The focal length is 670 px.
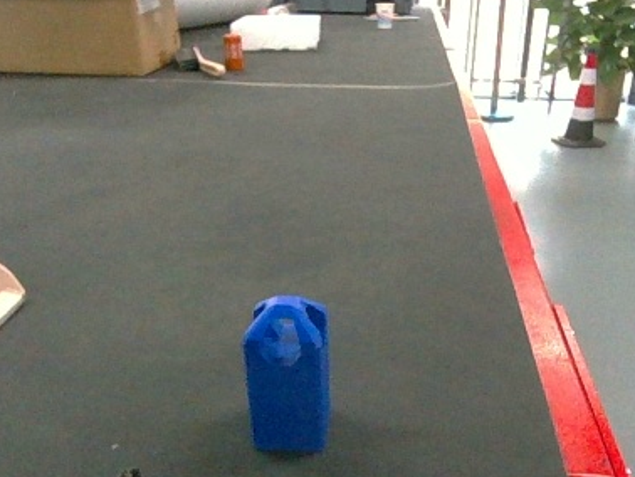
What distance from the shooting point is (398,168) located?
3.215 feet

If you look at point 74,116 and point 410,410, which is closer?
point 410,410

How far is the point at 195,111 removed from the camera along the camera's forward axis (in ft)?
4.266

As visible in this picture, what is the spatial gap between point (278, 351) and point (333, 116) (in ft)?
3.051

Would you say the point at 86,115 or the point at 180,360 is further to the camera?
the point at 86,115

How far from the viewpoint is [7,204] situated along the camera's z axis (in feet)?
2.838

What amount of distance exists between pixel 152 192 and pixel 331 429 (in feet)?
1.787

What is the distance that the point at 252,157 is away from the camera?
3.401ft

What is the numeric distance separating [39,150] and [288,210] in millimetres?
469

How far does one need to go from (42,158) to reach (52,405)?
652 millimetres

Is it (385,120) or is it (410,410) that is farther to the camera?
(385,120)

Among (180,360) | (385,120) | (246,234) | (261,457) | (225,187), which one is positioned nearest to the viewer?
(261,457)

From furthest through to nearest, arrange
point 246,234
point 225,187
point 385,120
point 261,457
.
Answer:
point 385,120 > point 225,187 > point 246,234 > point 261,457

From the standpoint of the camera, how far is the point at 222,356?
20.67 inches

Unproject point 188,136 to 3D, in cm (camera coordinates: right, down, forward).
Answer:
(-20.9, -16.4, 113.5)

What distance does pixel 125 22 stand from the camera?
159.4 centimetres

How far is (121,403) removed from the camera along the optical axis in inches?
18.54

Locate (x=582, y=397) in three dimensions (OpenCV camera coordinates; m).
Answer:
(0.192, 0.115, 0.469)

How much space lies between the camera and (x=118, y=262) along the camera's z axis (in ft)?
2.281

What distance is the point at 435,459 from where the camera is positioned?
1.326 ft

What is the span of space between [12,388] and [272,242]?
32.1 cm

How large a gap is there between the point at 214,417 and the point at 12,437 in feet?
0.427

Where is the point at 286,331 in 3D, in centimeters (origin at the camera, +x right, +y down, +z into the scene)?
(-1.8, 5.6, 39.9)
